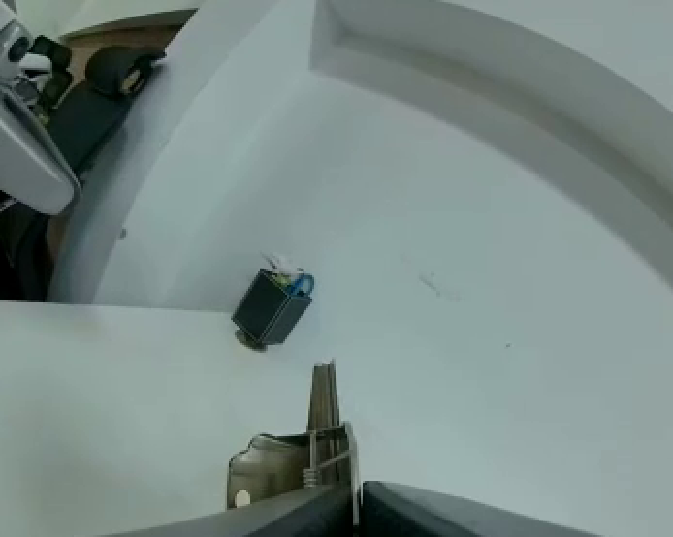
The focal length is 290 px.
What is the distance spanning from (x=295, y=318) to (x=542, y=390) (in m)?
0.512

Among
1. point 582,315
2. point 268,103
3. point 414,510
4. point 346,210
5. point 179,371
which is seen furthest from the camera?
point 268,103

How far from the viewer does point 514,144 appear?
0.549 m

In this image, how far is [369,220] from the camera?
0.629 m

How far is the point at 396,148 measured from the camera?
64.2 centimetres

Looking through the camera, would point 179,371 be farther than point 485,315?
No

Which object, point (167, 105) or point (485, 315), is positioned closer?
point (485, 315)

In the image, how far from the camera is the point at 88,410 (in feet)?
0.727

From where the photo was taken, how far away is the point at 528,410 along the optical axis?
433 mm

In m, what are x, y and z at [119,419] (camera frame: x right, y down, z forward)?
(-0.228, 0.143, 0.238)

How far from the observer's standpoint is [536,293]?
477 mm

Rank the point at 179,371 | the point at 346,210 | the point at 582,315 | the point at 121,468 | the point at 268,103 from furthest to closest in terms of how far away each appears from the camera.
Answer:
the point at 268,103, the point at 346,210, the point at 582,315, the point at 179,371, the point at 121,468

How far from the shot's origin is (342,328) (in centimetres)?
60.0

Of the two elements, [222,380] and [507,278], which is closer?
[222,380]

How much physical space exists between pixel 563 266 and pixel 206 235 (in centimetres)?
85.5

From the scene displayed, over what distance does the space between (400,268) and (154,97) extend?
2.656 feet

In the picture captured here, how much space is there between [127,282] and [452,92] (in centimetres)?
94.4

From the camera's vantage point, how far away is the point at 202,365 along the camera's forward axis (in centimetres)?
41.0

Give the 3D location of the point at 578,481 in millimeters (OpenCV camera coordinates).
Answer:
(470, 386, 357)

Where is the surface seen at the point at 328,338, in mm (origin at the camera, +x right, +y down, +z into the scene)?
(-17, 147, 607)

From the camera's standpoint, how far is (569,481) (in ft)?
1.197

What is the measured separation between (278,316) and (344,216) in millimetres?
262

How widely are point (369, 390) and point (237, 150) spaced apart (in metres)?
0.700
